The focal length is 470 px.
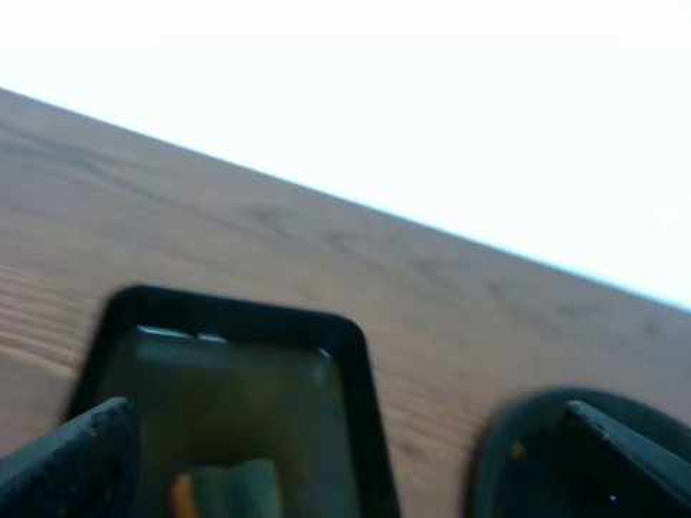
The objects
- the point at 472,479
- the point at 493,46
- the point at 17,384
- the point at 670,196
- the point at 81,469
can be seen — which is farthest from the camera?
the point at 670,196

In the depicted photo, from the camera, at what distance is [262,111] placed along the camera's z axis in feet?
1.767

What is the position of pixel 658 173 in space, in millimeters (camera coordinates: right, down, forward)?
(401, -110, 592)

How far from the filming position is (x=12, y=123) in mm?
496

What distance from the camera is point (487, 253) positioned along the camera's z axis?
2.062 feet

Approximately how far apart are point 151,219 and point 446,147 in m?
0.345

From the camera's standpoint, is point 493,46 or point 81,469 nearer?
point 81,469

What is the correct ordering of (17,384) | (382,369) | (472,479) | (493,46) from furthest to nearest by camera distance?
(493,46) > (382,369) > (472,479) > (17,384)

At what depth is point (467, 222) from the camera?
635 mm

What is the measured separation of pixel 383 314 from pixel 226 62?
318 millimetres

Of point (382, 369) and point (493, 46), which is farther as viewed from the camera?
point (493, 46)

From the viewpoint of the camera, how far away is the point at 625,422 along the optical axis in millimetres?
434

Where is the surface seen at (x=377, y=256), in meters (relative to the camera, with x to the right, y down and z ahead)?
(0.037, -0.003, 0.533)

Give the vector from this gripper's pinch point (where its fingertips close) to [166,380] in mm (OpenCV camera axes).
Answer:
(-124, 50, 228)

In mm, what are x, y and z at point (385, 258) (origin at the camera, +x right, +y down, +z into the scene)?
(45, -1, 538)

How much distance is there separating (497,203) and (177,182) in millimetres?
399

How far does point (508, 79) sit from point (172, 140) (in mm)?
397

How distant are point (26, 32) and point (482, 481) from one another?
0.607 meters

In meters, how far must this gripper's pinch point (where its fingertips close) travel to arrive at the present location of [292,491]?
0.230

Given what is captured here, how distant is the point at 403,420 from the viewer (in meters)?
0.366

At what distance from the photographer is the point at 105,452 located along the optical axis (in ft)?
0.272

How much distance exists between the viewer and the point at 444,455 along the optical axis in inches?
13.92

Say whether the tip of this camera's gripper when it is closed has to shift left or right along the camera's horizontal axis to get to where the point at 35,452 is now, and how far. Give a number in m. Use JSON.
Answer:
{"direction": "left", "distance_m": 0.045}

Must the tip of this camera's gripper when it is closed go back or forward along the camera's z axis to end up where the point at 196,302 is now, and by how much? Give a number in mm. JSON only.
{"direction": "forward", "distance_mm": 250}

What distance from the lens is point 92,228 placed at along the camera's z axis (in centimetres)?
41.5

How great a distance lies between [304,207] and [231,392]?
27.9 cm

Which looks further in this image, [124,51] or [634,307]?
[634,307]
